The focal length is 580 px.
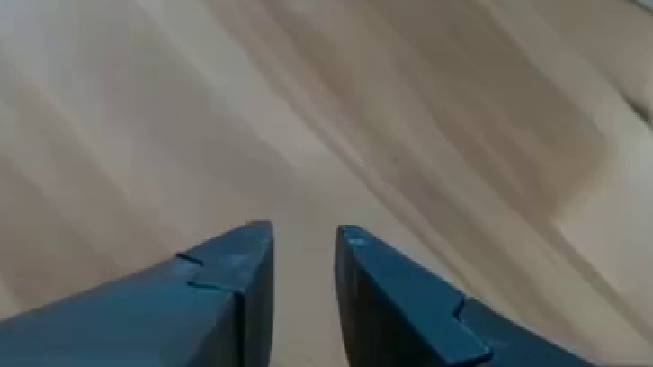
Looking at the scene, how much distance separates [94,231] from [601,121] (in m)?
0.15

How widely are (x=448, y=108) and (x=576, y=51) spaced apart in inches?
1.86

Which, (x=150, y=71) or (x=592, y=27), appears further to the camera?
(x=592, y=27)

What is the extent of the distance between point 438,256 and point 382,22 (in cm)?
6.9

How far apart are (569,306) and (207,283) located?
135mm

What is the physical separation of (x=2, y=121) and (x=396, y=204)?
109 mm

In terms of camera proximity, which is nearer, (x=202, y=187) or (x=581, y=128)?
(x=202, y=187)

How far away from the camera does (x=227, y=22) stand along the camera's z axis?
160 millimetres

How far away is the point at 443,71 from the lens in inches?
6.92

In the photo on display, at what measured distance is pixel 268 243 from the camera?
9.7cm

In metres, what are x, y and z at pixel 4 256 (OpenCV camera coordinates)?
(-0.081, 0.019, 0.139)

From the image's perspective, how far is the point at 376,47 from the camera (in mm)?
171

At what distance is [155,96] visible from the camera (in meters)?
0.15

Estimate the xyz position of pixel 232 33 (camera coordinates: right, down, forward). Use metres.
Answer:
(-0.026, -0.042, 0.160)

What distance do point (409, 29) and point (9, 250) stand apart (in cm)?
12.6

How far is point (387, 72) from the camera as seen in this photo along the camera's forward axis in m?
0.17

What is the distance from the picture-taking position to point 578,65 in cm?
18.8

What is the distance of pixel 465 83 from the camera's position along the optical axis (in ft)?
0.58

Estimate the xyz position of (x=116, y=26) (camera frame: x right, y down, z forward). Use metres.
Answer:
(-0.058, -0.043, 0.152)

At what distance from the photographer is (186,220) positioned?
152 millimetres

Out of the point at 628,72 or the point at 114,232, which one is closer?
the point at 114,232
